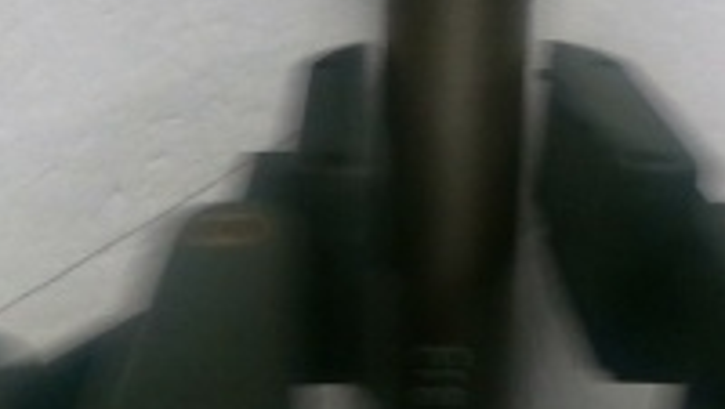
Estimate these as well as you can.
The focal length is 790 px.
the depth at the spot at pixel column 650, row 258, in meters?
approx. 0.079 meters
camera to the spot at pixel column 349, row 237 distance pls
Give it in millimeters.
approx. 80 millimeters
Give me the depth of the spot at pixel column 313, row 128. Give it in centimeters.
approx. 8.6 centimeters
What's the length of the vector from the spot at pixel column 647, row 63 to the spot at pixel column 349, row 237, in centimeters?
approx. 5.4 centimeters
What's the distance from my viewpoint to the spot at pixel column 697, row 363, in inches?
approx. 2.9 inches
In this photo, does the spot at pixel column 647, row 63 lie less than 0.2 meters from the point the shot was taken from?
yep
